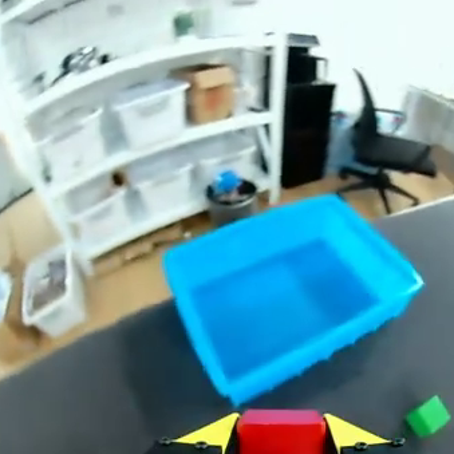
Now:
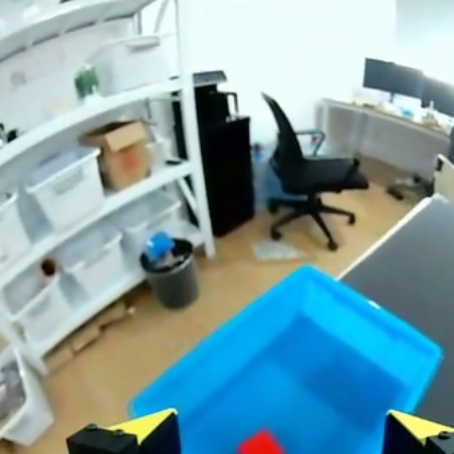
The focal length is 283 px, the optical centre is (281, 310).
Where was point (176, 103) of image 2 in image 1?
[268, 57]
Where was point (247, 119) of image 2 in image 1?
[333, 86]
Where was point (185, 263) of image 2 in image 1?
[247, 202]
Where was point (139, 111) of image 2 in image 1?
[231, 58]
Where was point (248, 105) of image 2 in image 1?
[337, 73]
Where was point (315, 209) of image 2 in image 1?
[382, 185]
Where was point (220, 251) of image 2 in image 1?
[283, 201]
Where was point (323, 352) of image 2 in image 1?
[329, 269]
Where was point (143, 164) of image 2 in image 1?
[227, 105]
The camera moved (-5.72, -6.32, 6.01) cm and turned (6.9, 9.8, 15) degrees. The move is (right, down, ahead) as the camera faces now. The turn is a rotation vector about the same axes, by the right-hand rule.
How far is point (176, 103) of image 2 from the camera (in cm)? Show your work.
Same point in image 1: (268, 57)
Lens distortion: too large to triangulate
Estimated depth: about 116.2 cm
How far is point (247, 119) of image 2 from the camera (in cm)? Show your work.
Same point in image 1: (333, 86)
Lens distortion: too large to triangulate
Estimated depth: about 127.7 cm
